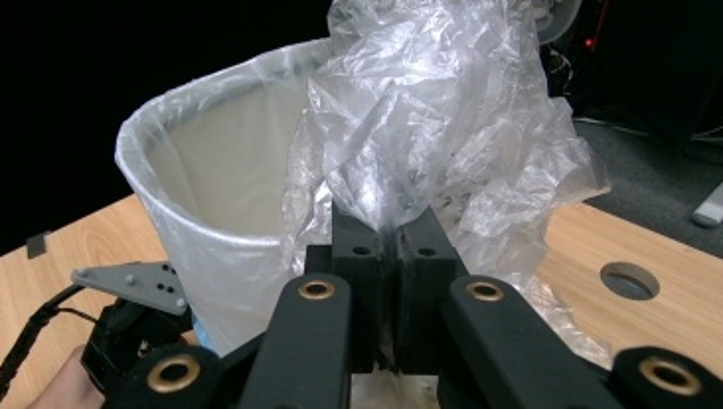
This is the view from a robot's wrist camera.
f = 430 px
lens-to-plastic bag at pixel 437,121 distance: 4.1 in
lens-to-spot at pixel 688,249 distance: 17.7 in
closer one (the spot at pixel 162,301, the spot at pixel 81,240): the spot at pixel 162,301
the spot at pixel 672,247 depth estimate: 17.8 in
